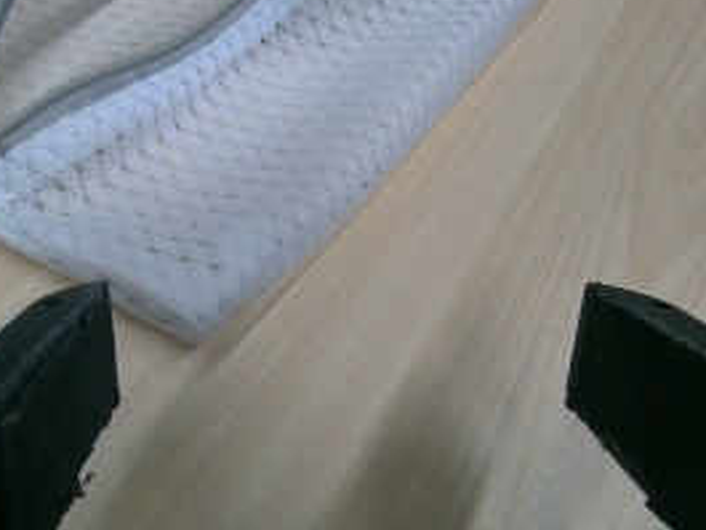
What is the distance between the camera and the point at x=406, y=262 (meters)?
0.143 m.
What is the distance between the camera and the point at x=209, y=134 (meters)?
0.153 m.
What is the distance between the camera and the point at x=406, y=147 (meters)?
0.161 m.
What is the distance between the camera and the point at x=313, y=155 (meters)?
0.155 m.
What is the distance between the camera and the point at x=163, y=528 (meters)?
0.104 m.
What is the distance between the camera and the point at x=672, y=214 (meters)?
0.165 m.
